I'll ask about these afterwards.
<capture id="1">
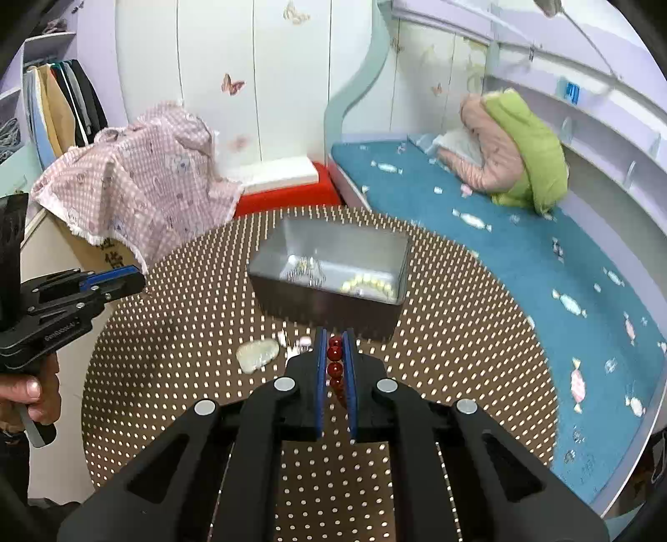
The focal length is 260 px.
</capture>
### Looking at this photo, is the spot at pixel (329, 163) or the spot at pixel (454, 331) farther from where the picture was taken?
the spot at pixel (329, 163)

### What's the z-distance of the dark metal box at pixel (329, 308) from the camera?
9.1 inches

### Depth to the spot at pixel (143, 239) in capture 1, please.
25.5 inches

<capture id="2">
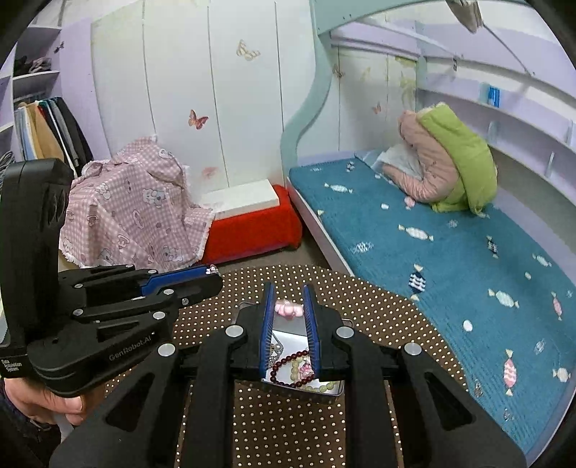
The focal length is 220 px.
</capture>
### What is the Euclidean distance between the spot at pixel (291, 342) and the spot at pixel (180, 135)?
52.3 inches

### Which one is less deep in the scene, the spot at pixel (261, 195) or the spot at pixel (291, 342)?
the spot at pixel (291, 342)

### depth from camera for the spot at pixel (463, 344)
17.8 inches

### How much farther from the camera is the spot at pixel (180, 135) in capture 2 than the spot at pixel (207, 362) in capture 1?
36.4 inches

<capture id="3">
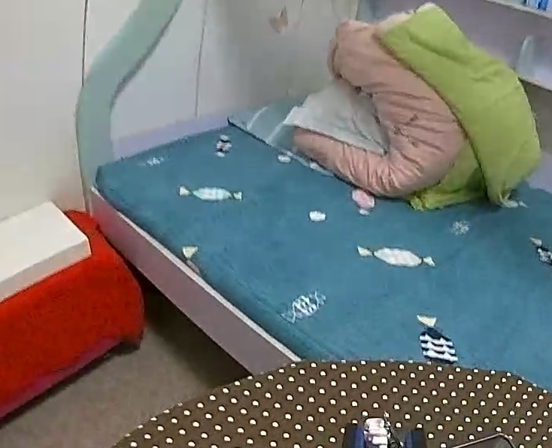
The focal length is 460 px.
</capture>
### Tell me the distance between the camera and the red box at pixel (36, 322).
39.3 inches

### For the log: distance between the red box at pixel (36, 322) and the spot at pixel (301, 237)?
26.7 inches

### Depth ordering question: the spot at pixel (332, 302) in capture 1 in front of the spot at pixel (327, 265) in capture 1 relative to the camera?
yes

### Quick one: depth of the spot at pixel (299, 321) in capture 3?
32.4 inches

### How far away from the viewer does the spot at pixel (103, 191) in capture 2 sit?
22.4 inches

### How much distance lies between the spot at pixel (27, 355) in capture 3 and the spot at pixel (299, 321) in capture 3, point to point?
27.7 inches

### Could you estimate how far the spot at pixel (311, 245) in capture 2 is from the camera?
58.6 inches

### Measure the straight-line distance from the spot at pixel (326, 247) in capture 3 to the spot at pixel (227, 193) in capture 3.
13.4 inches

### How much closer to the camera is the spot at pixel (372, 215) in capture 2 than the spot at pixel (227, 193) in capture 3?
9.1 inches

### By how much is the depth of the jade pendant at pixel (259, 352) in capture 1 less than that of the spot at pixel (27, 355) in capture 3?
30.1 inches

